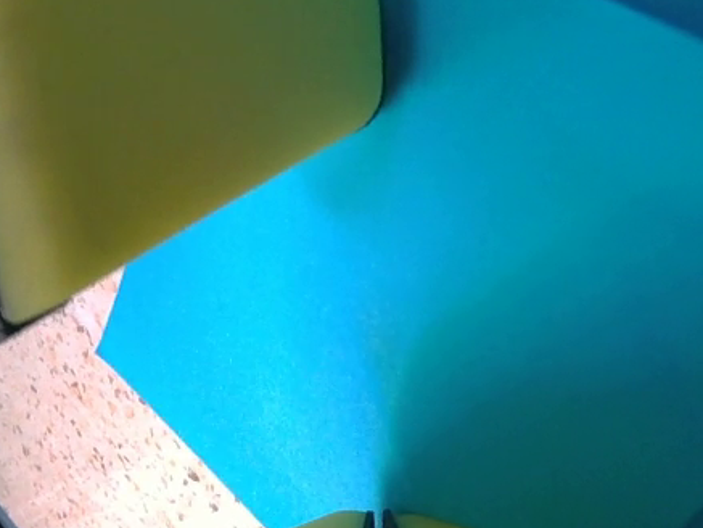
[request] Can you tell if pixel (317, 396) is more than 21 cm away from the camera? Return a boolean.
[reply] False
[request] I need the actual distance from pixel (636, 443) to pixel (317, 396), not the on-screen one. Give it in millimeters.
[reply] 48 mm
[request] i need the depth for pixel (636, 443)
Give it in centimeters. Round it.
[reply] 6 cm
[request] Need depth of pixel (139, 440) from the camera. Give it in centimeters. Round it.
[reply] 15 cm
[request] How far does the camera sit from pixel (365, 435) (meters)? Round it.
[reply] 0.09 m
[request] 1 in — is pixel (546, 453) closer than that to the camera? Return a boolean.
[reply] False
